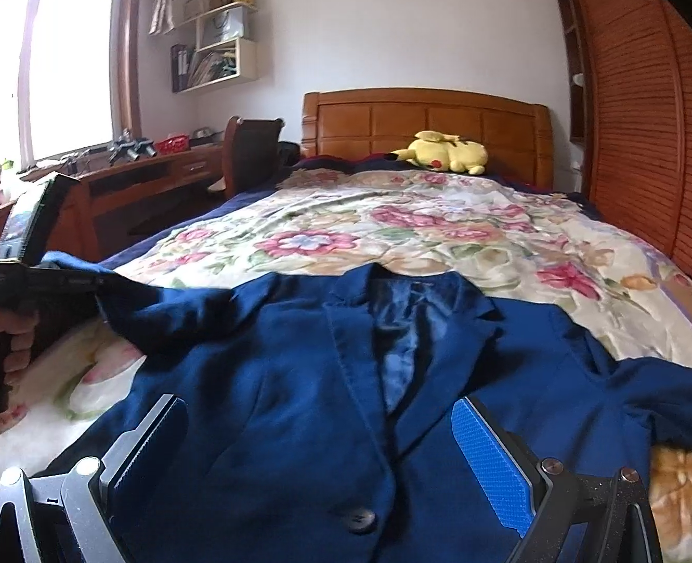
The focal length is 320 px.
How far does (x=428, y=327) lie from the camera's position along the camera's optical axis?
0.326 metres

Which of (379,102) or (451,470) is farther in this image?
(379,102)

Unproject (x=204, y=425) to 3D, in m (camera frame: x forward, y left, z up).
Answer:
(0.211, 0.108, -0.110)

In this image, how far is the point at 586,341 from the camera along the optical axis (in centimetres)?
27.6

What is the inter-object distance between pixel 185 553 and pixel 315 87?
6.806 feet

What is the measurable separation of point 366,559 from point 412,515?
0.140ft

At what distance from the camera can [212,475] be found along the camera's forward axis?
0.172 m

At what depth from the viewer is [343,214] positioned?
884mm

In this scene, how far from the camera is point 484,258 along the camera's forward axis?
556 millimetres

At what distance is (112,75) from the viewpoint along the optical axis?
1.215m

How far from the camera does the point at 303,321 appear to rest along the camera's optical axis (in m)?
0.342

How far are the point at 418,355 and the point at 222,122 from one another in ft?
7.225

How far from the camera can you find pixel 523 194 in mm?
1255

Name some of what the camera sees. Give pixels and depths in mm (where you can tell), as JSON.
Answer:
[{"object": "floral blanket", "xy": [426, 233], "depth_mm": 707}, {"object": "navy blue jacket", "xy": [271, 394], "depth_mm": 257}, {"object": "yellow plush toy", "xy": [447, 153], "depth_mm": 1390}, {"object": "desk", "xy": [140, 180], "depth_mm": 1205}, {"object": "slatted wooden wall", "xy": [661, 159]}]

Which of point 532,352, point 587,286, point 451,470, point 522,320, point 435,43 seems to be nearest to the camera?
point 451,470

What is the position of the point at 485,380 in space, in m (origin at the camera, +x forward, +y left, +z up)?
(0.262, -0.128, -0.086)

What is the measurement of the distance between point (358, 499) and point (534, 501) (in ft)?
0.463

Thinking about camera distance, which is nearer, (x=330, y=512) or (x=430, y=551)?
(x=430, y=551)
